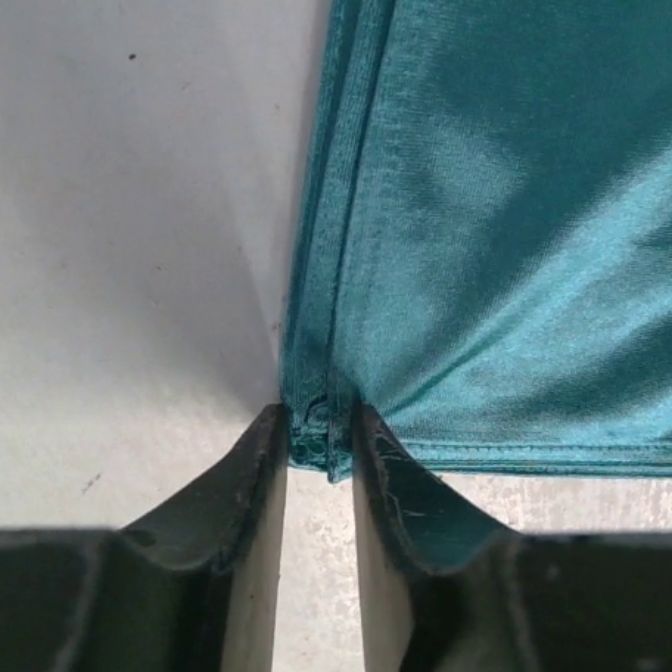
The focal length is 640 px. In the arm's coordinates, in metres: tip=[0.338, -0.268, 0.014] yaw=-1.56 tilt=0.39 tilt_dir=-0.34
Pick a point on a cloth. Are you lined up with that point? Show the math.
Cloth: at (622, 273)
Going straight down, the gripper lands at: (321, 416)
Error right in the image ≈ 0.068 m
Error up in the image ≈ 0.032 m
Image right, in the arm's axes = (cos(yaw), sin(yaw)) = (cos(-1.56), sin(-1.56)) = (0.011, -1.000)
Image up, in the arm's axes = (-sin(yaw), cos(yaw)) = (1.000, 0.011)
Move = error right × image right + error up × image up = 0.068 × (0.011, -1.000) + 0.032 × (1.000, 0.011) = (0.033, -0.068) m
Target = tip + move = (0.338, -0.268) + (0.033, -0.068) = (0.371, -0.336) m
Length of the move = √(0.033² + (-0.068)²) = 0.076 m
Lined up (within 0.02 m)? 0.076 ≥ 0.02, so no
